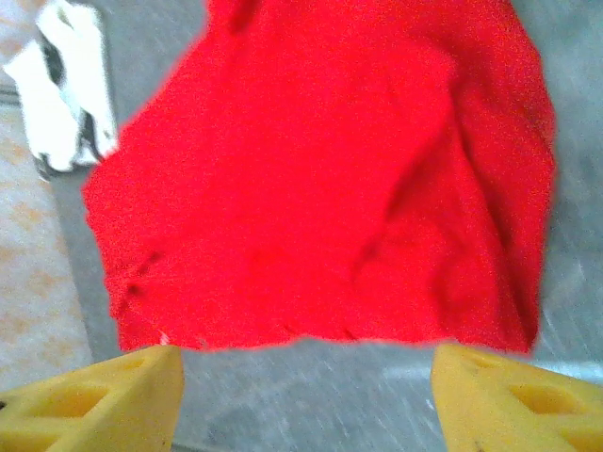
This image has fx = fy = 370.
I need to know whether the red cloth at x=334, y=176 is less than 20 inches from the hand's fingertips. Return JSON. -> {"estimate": true}
